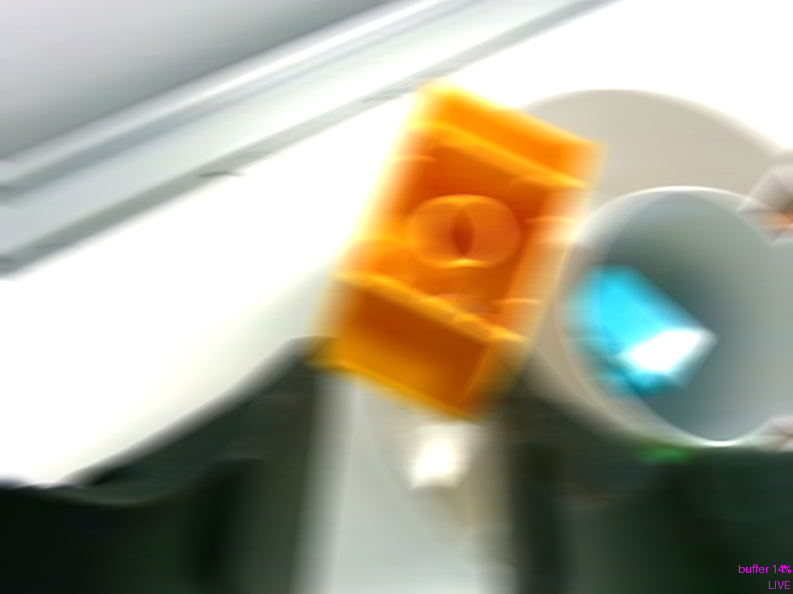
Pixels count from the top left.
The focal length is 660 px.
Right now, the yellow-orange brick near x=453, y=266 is 1.3 inches from the gripper tips.
